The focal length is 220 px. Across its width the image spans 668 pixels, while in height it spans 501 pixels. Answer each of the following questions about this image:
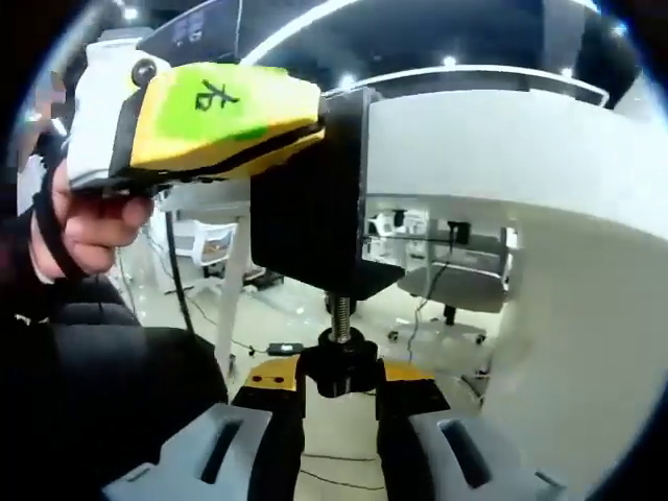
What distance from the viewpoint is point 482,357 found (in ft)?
2.873

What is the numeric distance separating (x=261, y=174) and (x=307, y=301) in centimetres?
158.0

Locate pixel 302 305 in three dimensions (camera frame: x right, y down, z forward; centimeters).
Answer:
(-29.3, 38.3, 150.9)

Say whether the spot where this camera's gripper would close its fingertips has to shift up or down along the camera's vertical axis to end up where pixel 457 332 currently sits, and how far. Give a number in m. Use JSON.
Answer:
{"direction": "down", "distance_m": 0.413}

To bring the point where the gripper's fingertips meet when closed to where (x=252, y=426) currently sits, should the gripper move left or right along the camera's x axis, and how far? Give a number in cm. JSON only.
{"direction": "left", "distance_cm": 3.9}

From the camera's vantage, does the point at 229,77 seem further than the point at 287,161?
No

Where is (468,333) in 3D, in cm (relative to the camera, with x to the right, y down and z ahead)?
(71.9, 47.6, 106.5)

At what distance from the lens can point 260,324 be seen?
1.211 meters

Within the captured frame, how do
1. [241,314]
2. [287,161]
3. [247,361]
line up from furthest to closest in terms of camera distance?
1. [241,314]
2. [247,361]
3. [287,161]

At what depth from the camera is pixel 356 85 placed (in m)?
2.660

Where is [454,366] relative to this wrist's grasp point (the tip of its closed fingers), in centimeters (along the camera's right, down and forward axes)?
(51.7, 49.7, 72.3)

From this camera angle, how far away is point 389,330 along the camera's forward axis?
1.209 m

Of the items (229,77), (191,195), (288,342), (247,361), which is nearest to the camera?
(229,77)

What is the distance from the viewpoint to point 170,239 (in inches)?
25.95

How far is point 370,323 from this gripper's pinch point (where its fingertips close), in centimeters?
124.3

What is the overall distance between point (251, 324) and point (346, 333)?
4.281 feet

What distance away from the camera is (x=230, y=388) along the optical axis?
680 mm

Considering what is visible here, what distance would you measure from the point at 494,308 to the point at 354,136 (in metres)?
0.901

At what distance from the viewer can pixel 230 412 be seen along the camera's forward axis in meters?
0.049

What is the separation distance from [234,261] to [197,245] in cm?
78.7

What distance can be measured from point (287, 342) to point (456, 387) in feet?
2.807

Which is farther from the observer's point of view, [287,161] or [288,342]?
[288,342]

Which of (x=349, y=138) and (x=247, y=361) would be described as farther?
(x=247, y=361)

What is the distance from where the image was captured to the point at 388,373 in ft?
0.259

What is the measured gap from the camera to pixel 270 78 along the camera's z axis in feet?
0.113

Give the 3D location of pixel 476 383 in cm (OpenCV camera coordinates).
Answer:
(58.6, 58.5, 71.2)

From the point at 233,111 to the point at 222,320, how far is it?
72.9 centimetres
